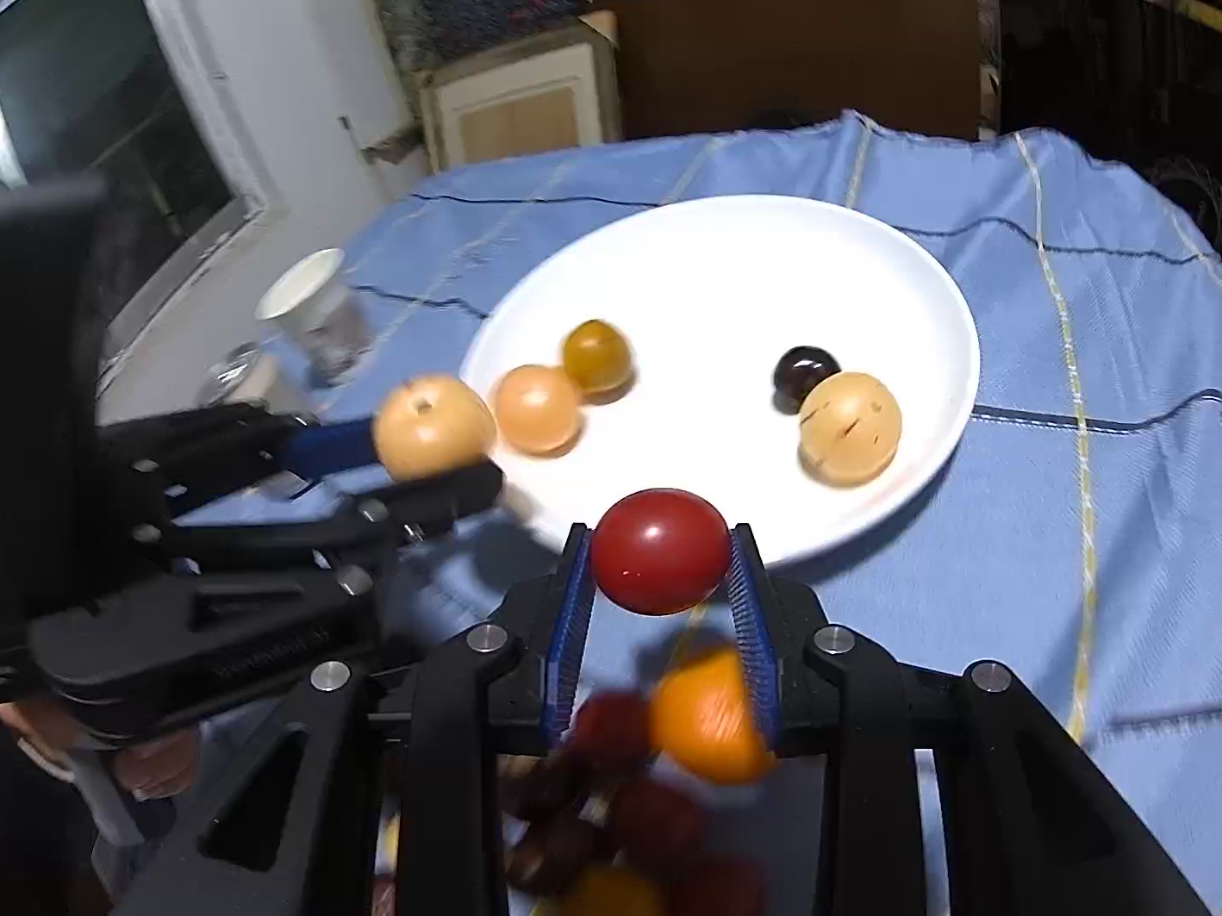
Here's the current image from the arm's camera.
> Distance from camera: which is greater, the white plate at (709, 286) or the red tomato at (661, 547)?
The white plate is further.
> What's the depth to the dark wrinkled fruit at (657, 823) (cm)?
12.4 cm or so.
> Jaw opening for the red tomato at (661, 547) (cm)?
Around 3.0 cm, I'd say.
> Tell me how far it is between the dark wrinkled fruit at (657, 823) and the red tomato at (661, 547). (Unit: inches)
That's roughly 3.9 in.
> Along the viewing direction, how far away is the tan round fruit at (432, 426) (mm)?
Depth: 151 mm.
